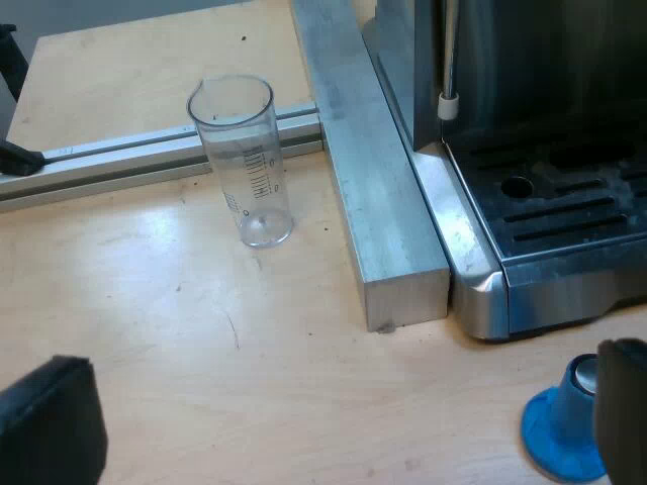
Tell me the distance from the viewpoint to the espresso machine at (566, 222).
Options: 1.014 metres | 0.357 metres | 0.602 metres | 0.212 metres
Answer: 0.357 metres
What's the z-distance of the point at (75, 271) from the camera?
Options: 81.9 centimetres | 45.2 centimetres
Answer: 45.2 centimetres
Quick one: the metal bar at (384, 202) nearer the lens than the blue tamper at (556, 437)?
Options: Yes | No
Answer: No
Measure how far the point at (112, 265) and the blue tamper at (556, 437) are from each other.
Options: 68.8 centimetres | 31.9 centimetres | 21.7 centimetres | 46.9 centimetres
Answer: 31.9 centimetres
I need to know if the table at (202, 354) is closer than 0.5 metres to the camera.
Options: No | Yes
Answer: Yes
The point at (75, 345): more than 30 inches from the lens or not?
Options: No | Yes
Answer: No
